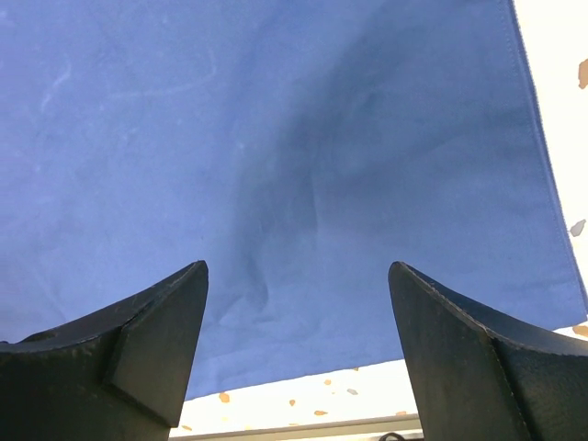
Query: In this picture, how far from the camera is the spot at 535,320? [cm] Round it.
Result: 20 centimetres.
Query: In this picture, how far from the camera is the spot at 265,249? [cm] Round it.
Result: 23 centimetres.
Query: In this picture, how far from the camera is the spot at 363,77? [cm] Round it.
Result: 17 centimetres.
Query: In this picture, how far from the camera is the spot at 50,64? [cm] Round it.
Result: 20 centimetres.
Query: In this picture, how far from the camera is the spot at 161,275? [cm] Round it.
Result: 26 centimetres.
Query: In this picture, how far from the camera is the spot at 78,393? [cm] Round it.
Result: 6 centimetres.
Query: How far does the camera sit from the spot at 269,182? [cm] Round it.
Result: 20 centimetres.
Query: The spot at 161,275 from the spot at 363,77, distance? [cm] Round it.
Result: 19 centimetres.
